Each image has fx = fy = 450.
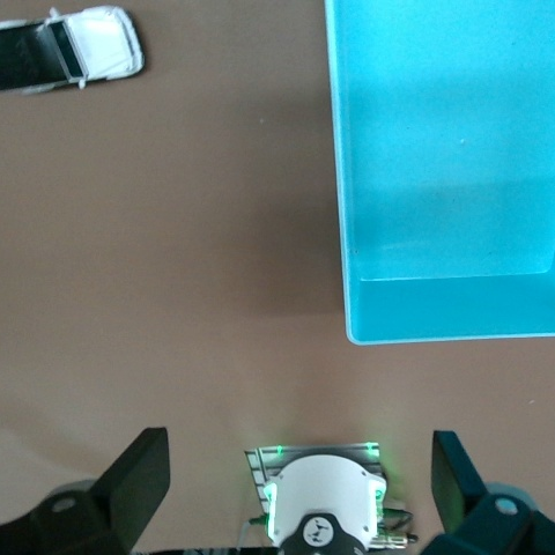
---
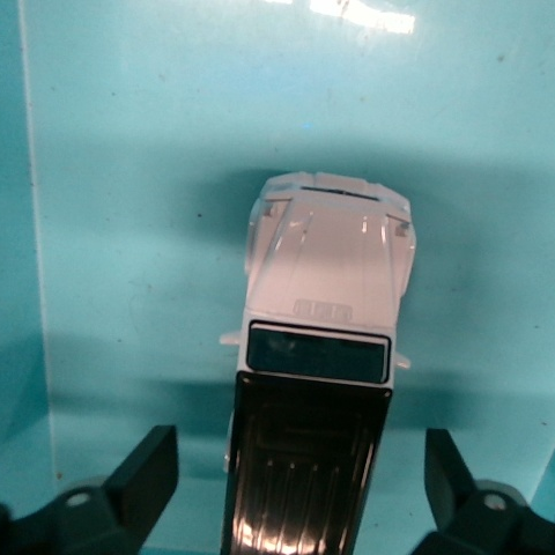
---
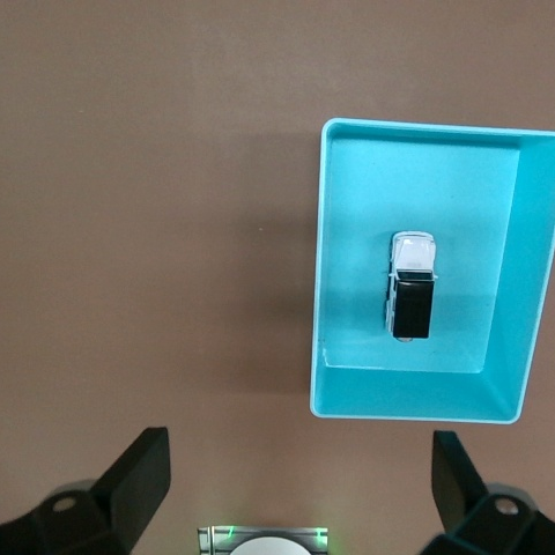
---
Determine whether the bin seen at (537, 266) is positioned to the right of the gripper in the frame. Yes.
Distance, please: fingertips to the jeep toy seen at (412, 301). 14.0 inches.
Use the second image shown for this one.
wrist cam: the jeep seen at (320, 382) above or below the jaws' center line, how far 1.5 inches up.
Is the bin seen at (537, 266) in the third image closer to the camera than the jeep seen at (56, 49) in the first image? No.
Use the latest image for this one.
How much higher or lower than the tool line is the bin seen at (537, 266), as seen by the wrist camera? 1.5 inches up.
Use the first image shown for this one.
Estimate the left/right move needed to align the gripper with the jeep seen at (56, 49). 8.4 inches left.
